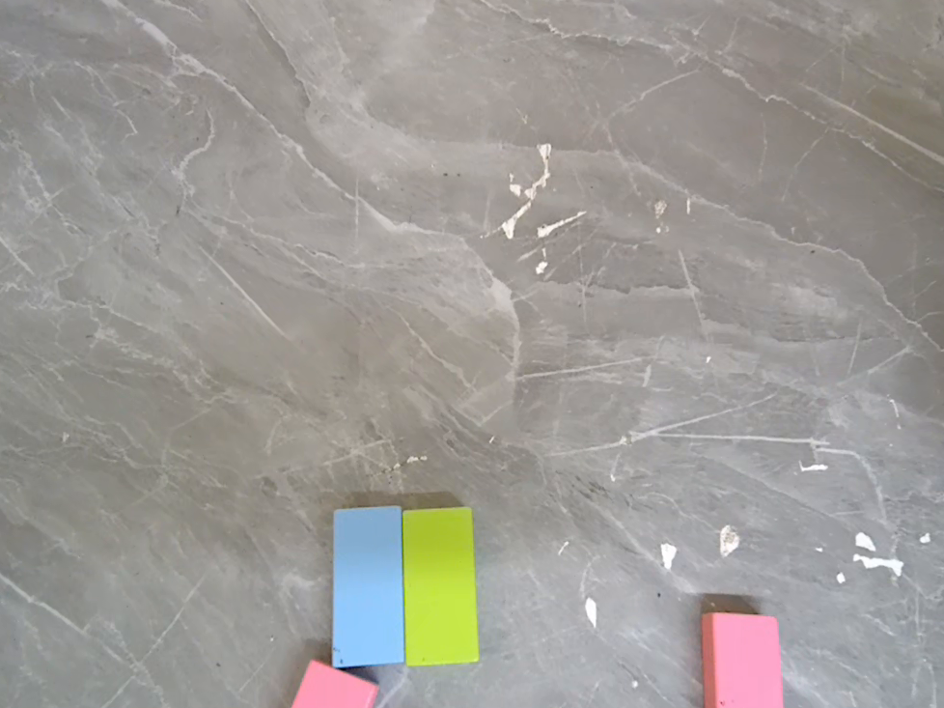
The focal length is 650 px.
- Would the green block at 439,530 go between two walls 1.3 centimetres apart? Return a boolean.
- False
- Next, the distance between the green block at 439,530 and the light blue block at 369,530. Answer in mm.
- ~30 millimetres.
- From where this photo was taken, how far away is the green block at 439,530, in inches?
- ~11 inches.
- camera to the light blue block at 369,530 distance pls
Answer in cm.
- ~27 centimetres.
